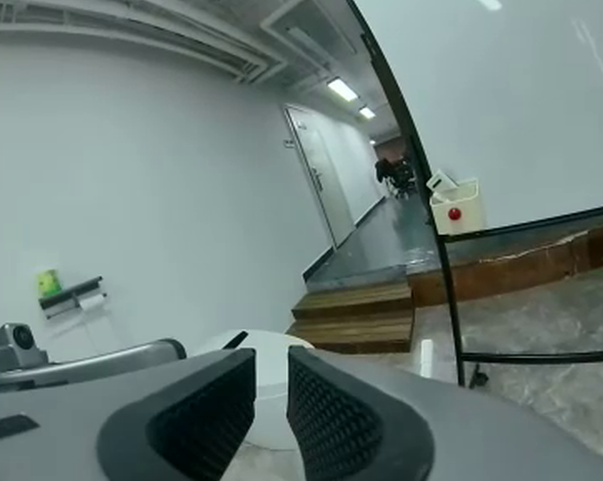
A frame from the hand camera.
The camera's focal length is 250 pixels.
How far is the spot at 225,297 located from the small white box seen at 457,207 in feet? Format: JSON

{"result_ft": 4.8}

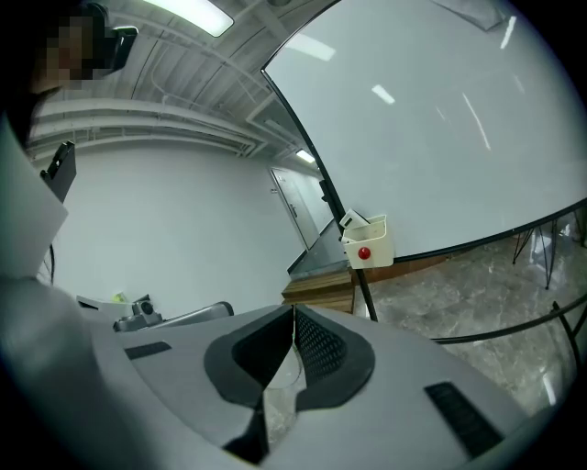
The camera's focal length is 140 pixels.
How far is the spot at 370,145 located from the spot at 295,238 in feet? Format: JSON

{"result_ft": 8.3}

